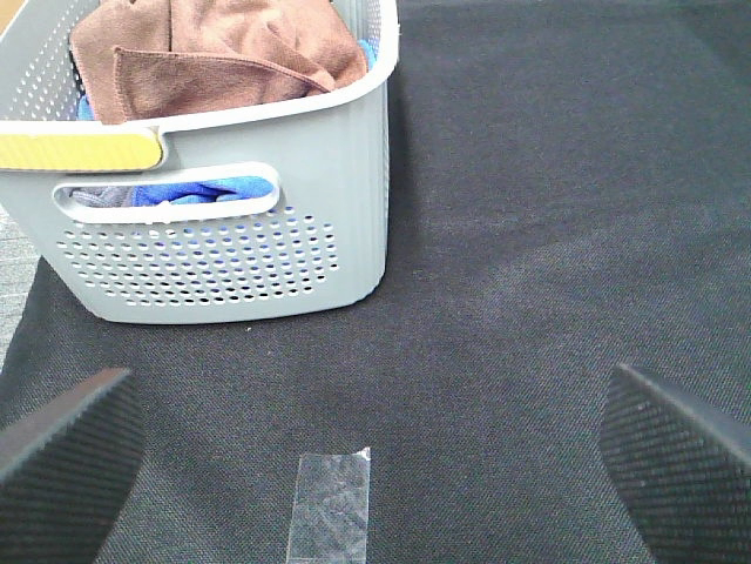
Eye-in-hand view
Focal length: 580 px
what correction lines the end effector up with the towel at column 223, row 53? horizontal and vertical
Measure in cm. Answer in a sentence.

The planar move that aligns the end effector with the towel at column 223, row 53 is 12 cm left and 6 cm up.

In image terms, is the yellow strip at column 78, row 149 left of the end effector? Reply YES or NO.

YES.

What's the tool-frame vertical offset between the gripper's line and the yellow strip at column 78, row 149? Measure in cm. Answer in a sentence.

Relative to where the jaws point in the wrist view, the yellow strip at column 78, row 149 is 2 cm up.

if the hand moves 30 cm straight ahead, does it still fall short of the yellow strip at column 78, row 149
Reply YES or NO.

NO.

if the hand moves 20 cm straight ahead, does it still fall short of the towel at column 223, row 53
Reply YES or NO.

YES.

